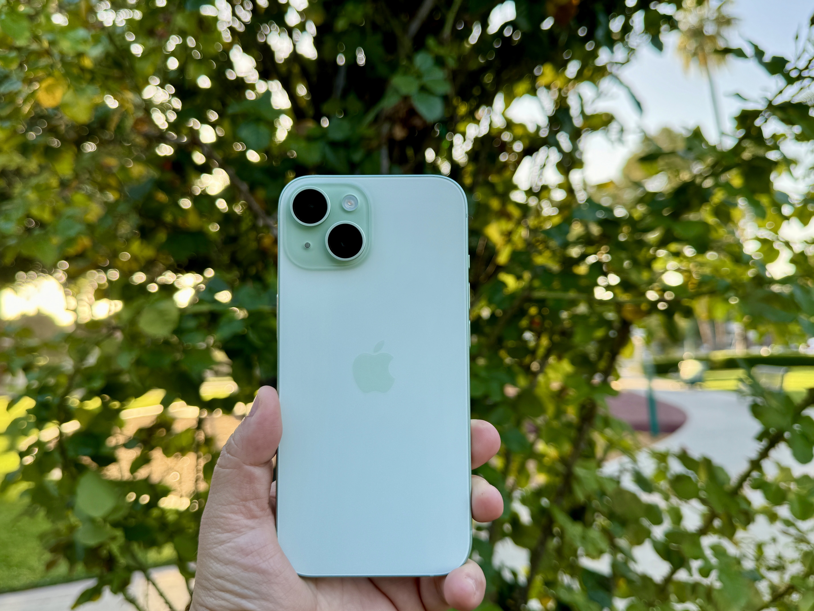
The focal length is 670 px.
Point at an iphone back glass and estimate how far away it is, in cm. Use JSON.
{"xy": [374, 381], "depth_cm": 24.7}
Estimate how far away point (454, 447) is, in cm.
24.7
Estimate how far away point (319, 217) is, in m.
0.254
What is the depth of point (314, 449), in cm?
24.4
